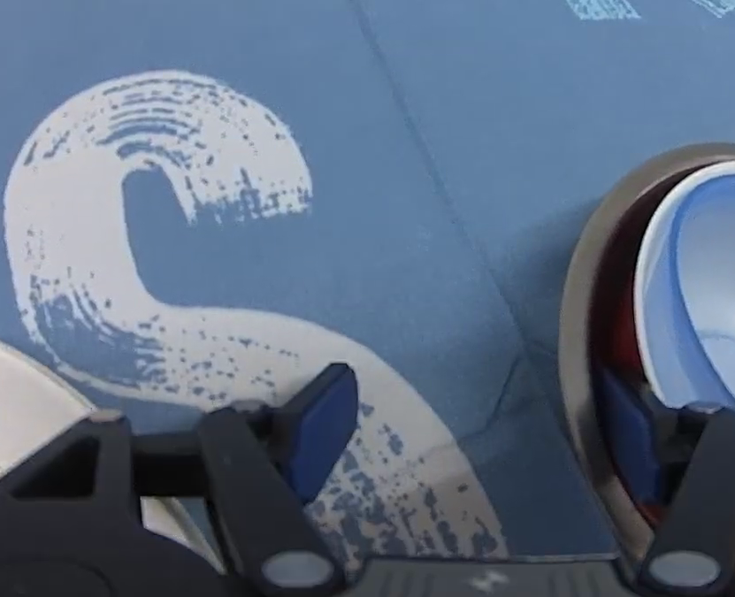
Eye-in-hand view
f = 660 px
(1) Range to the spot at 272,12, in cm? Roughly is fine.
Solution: About 23 centimetres from the camera.
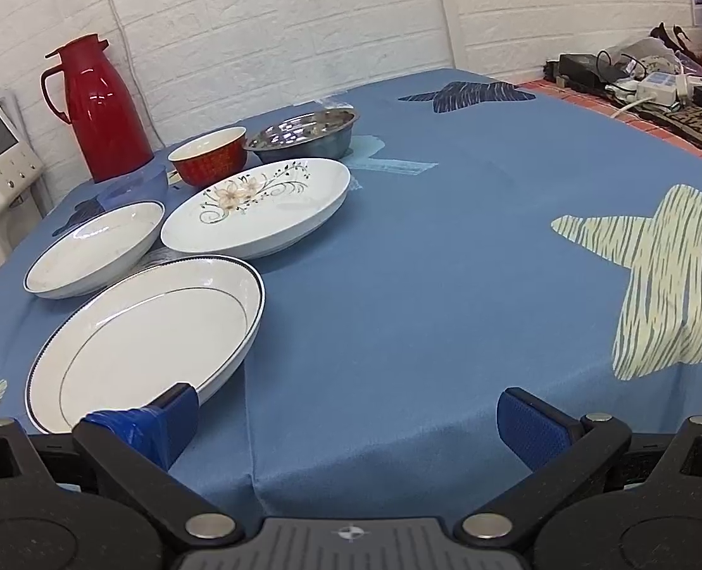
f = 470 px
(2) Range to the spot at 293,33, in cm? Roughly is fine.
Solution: About 87 centimetres from the camera.
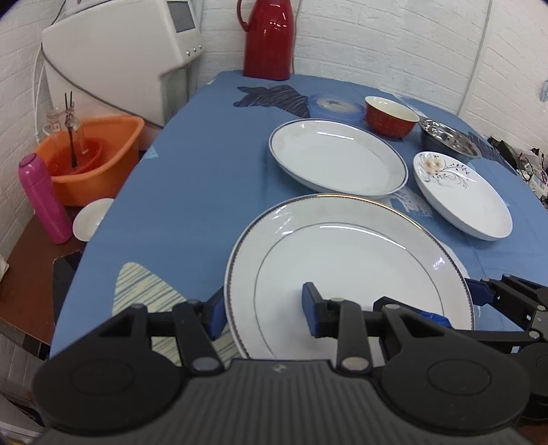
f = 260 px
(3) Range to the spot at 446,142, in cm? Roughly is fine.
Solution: About 42 centimetres from the camera.
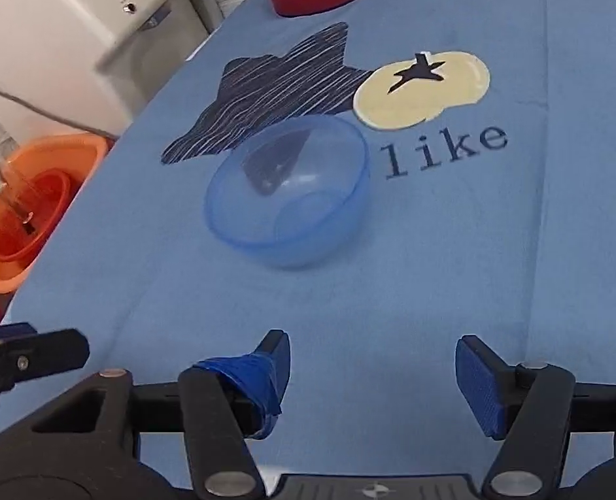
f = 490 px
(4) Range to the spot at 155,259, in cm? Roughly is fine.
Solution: About 34 centimetres from the camera.
